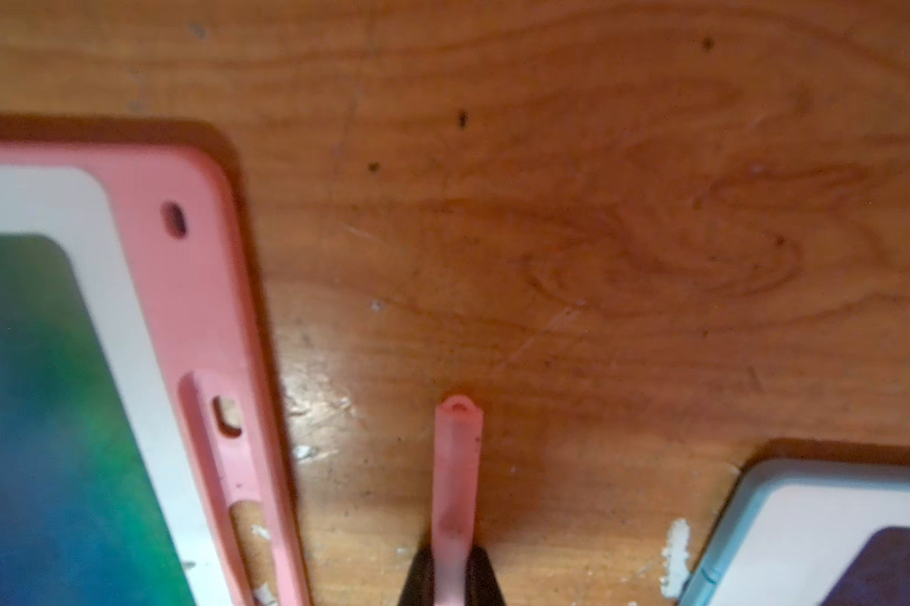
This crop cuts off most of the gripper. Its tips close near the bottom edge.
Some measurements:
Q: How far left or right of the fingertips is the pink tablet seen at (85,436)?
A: Maybe 0.071 m to the left.
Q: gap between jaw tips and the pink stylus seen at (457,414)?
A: The pink stylus seen at (457,414) is 0.043 m away.
